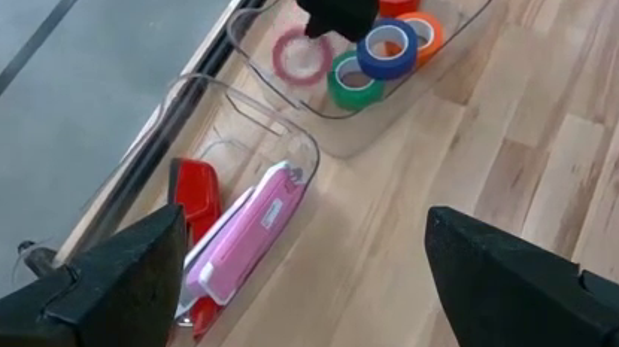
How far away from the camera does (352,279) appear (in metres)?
0.457

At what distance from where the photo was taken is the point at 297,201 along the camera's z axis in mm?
458

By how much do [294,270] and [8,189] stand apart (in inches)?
58.40

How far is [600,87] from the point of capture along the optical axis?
0.506m

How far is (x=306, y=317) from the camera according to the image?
44.8 centimetres

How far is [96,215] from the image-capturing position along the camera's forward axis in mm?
498

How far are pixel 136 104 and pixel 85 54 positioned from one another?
36.1 cm

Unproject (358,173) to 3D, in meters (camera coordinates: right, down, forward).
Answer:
(0.048, 0.000, 0.499)

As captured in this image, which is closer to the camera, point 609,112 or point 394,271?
point 394,271

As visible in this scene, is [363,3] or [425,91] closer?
[363,3]

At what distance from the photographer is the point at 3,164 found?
159.8cm

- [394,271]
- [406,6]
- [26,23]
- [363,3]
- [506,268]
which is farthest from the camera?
[26,23]

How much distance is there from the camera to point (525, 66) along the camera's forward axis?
525 millimetres

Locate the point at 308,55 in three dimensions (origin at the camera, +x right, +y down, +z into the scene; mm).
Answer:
(-3, -138, 561)

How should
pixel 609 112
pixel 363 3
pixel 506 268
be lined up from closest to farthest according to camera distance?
pixel 506 268
pixel 363 3
pixel 609 112

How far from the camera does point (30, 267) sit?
1.519 feet

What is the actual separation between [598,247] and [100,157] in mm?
1463

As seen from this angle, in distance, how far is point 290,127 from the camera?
52.9 centimetres

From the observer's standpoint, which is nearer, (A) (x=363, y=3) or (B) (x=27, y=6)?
(A) (x=363, y=3)

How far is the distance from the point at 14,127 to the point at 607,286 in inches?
76.57

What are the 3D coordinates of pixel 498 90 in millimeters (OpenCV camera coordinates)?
(195, -87, 517)

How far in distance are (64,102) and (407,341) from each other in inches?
64.07

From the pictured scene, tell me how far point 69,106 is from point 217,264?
61.14 inches
